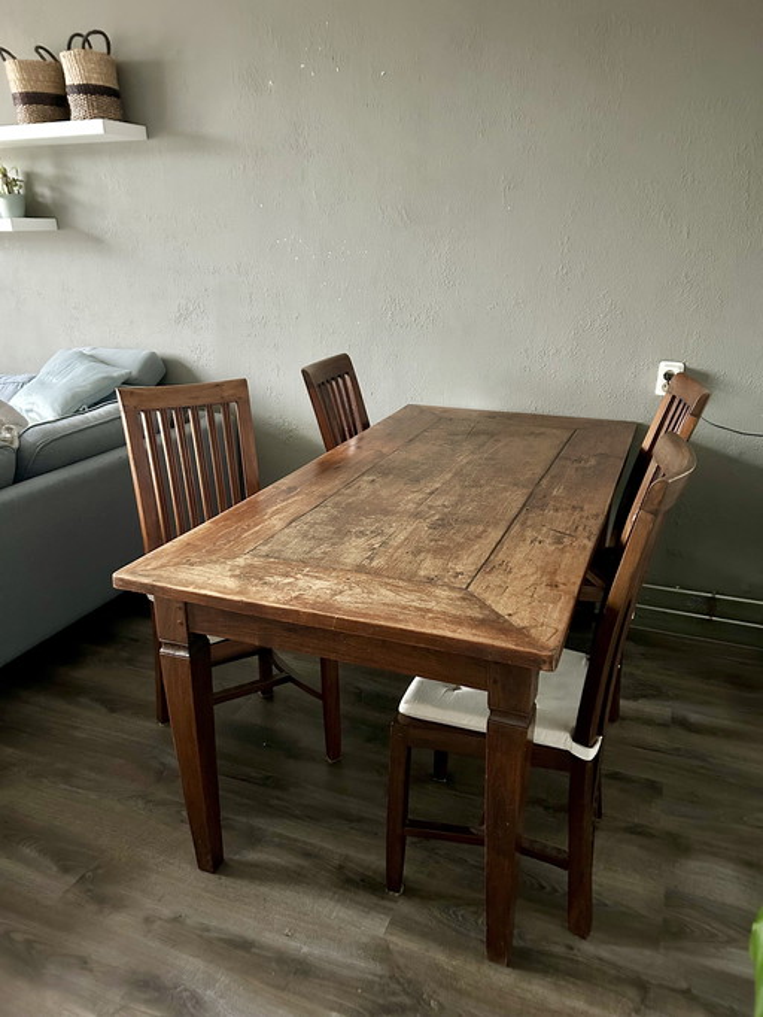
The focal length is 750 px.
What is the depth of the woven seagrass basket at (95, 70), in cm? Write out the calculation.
Edges: (93, 29), (110, 121)
Actual size ≈ 34.5 cm
Apparent size = √((110 - 93)² + (121 - 29)²) = 94 px
Depth = focal length × actual size / apparent size = 750 × 34.5 / 94 = 275.3 cm
